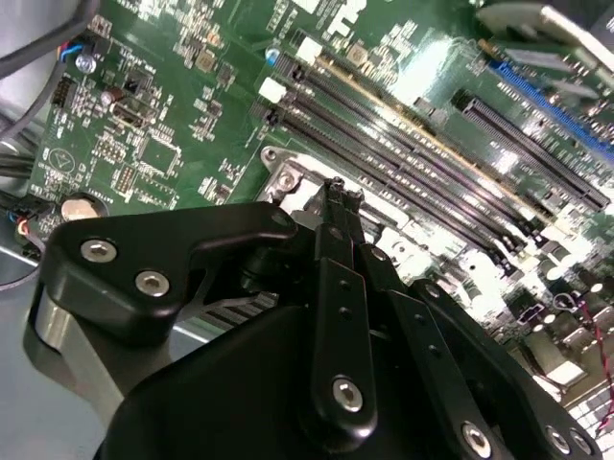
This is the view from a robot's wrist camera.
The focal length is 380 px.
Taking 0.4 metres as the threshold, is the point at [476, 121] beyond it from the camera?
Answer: no
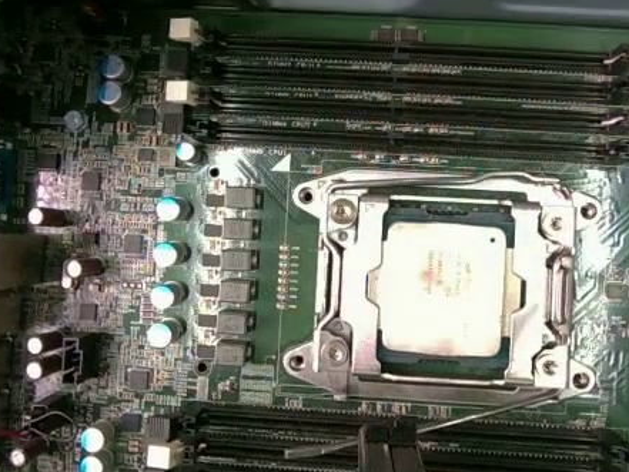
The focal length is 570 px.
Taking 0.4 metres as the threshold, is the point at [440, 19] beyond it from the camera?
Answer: no
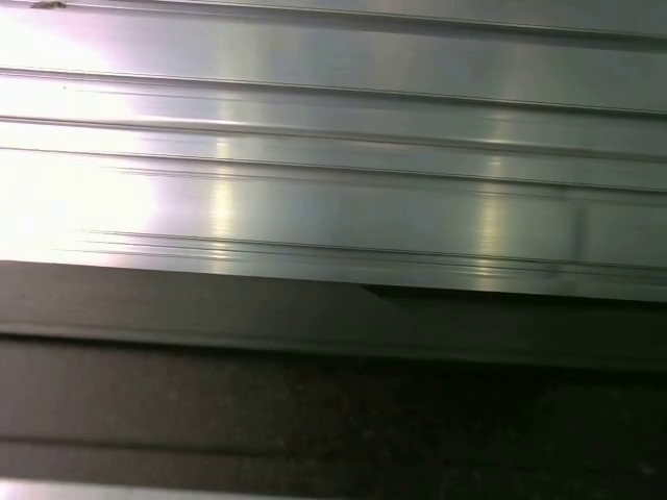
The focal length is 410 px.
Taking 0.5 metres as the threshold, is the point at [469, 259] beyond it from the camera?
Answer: no
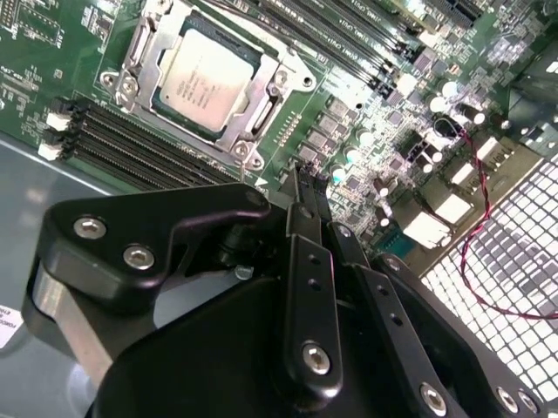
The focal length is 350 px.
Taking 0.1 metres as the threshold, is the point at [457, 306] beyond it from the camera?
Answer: yes
